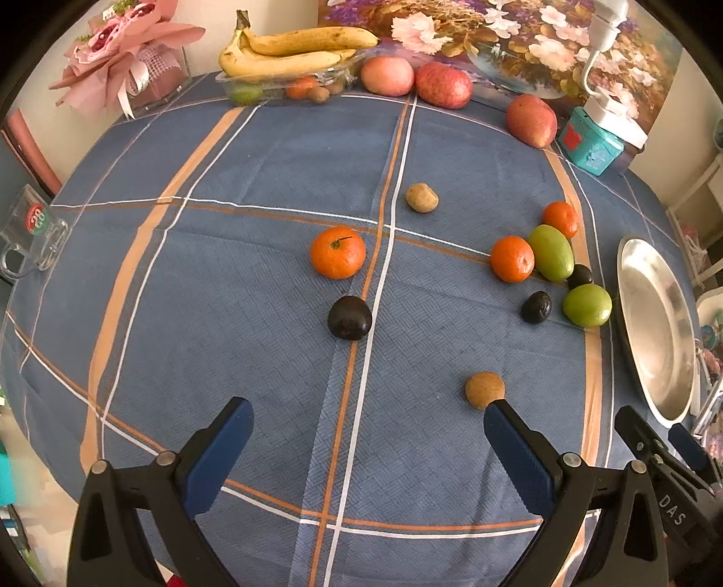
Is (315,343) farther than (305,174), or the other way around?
(305,174)

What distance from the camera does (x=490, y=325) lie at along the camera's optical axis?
0.636 ft

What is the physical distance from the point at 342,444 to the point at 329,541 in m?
0.071

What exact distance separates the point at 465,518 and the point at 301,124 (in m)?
0.404

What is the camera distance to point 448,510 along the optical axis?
0.484ft

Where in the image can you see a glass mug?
(32,235)

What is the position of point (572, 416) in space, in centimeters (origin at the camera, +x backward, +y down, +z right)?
(-17.2, 8.3, 17.1)

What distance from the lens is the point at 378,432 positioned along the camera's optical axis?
16.4 cm

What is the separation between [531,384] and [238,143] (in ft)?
1.227

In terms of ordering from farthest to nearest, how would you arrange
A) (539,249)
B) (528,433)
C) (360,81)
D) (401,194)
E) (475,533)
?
(360,81)
(401,194)
(539,249)
(475,533)
(528,433)

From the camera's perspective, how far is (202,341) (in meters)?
0.175

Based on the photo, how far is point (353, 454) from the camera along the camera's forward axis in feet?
0.518

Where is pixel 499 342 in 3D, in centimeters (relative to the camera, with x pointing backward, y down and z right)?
(-19.0, 2.0, 10.0)

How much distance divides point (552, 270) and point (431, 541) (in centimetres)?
22.8

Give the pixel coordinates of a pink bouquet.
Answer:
[122,50]

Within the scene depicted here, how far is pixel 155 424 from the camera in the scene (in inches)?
5.92

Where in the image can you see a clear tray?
[273, 85]

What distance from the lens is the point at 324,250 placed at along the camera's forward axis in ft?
0.581

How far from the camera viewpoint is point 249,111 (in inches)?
10.62

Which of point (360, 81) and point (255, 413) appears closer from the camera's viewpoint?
point (255, 413)
